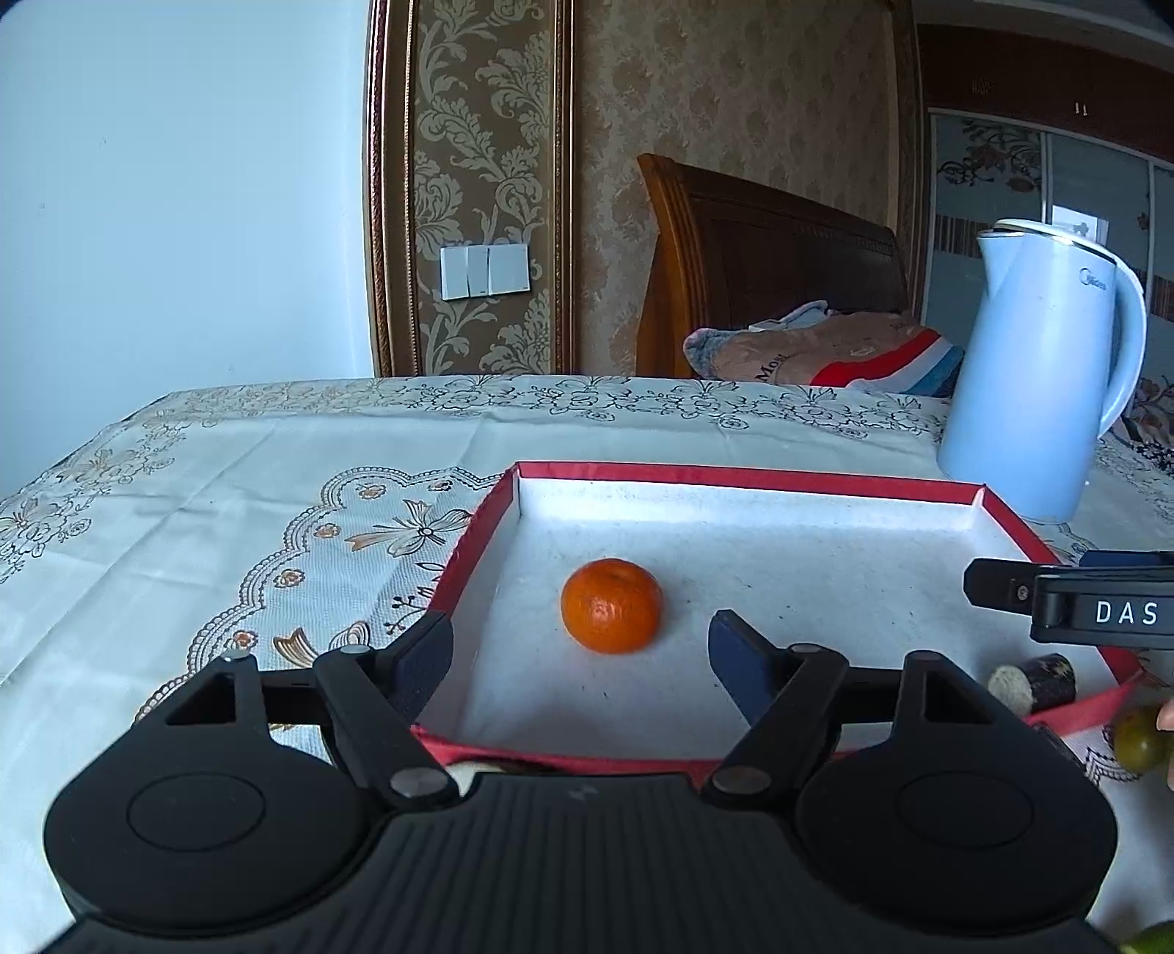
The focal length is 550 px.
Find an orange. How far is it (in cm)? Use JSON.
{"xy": [611, 606], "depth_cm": 21.5}
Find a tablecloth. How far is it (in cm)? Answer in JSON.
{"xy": [221, 485], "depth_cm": 36.0}
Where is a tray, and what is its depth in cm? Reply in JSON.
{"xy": [749, 478], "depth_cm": 31.4}
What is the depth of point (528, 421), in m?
0.473
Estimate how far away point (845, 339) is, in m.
1.280
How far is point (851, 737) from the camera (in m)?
0.176
